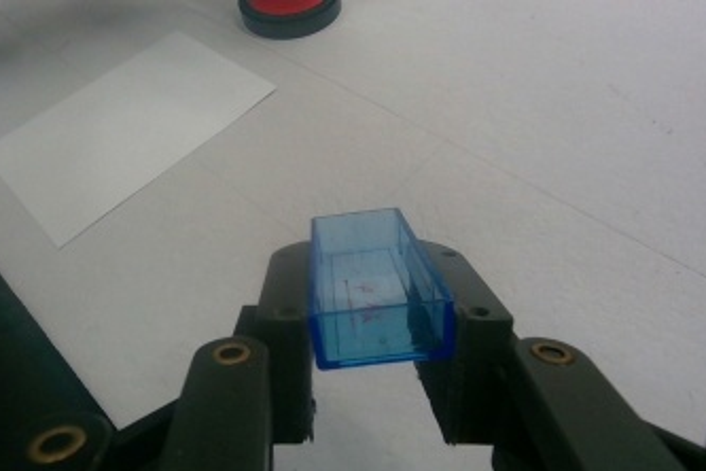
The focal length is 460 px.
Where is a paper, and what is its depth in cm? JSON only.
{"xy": [98, 145], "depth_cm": 26.3}
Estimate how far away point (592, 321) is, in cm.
17.9
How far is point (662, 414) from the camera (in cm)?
15.9
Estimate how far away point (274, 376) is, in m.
0.077
